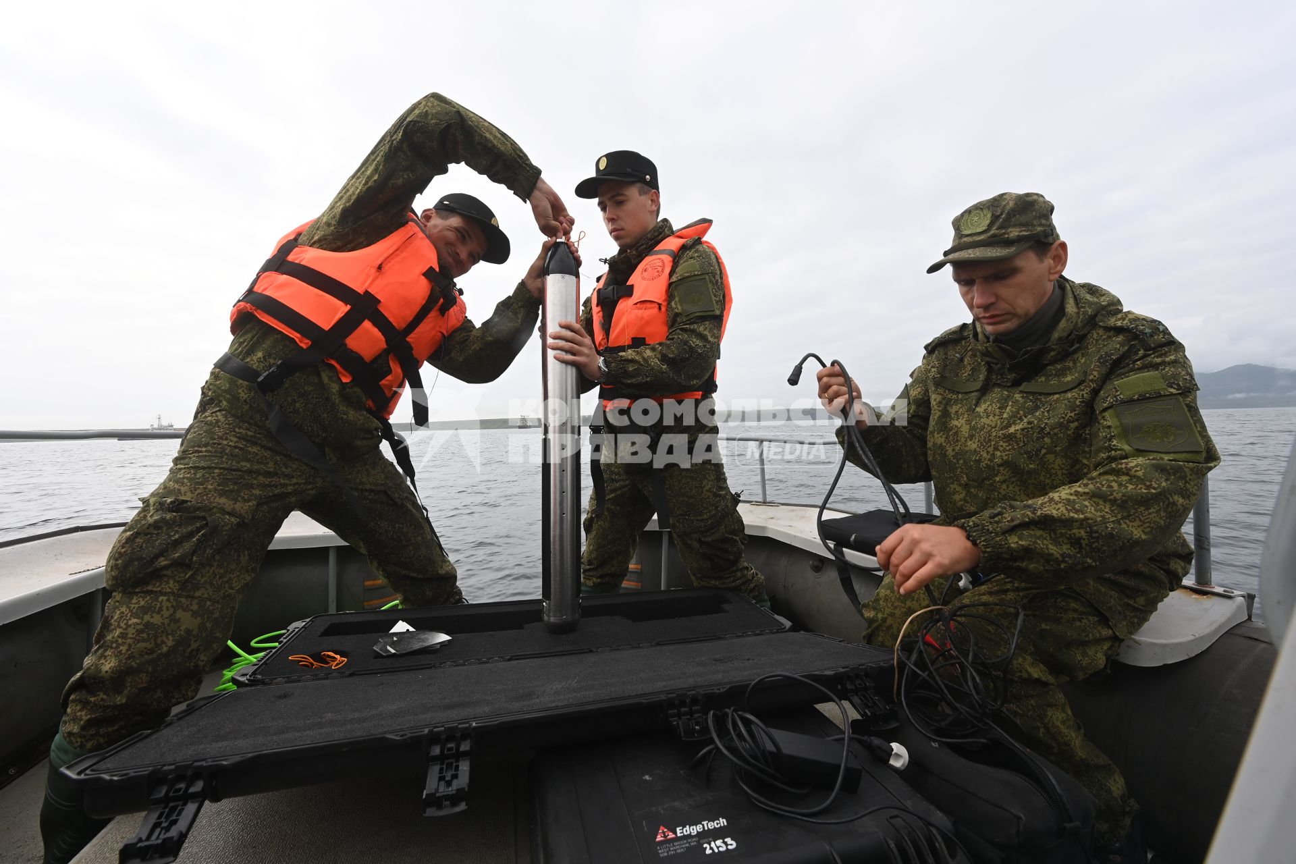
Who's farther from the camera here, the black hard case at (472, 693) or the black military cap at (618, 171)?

The black military cap.

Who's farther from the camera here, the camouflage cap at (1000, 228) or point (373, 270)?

Point (373, 270).

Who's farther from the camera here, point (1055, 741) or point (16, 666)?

Point (16, 666).

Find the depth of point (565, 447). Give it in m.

Around 1.21 meters.

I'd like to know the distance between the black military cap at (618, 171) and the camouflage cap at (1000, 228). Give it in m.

Around 0.89 meters.

